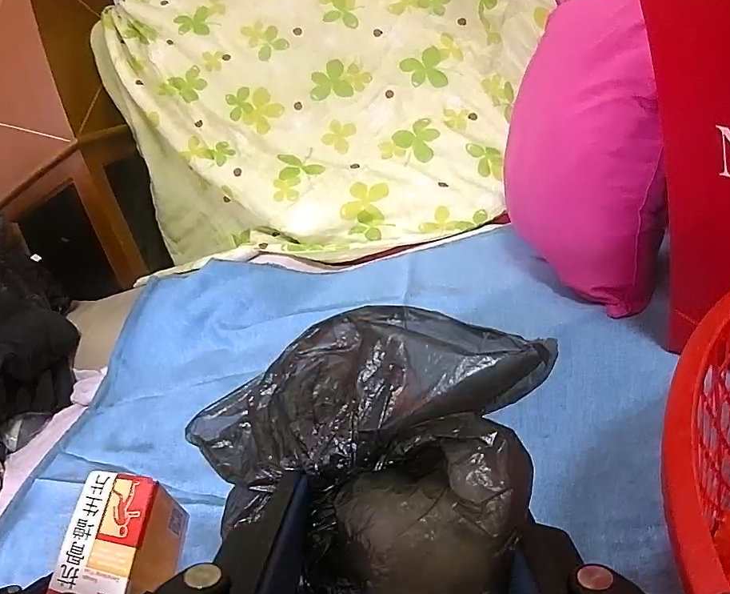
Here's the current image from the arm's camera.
<question>Which object lies further away from the lens, the spot at (541,442) or the black bag at (384,469)?</question>
<answer>My answer is the spot at (541,442).</answer>
<question>Camera distance of the red basket at (704,397)?</question>
<answer>The red basket at (704,397) sits about 142 mm away.</answer>
<question>Going by depth from the camera, is the spot at (147,307) the nearer one relative to the spot at (51,591)? Yes or no?</question>
<answer>No</answer>
<question>Tell which is farther away: the spot at (588,96) or the spot at (285,393).</question>
<answer>Probably the spot at (588,96).</answer>
<question>At what distance from the camera does the spot at (444,160) appear?</question>
<answer>Looks like 916 mm.</answer>
<question>What's the camera depth reading for the spot at (448,459)?</question>
<answer>About 99 mm from the camera.</answer>
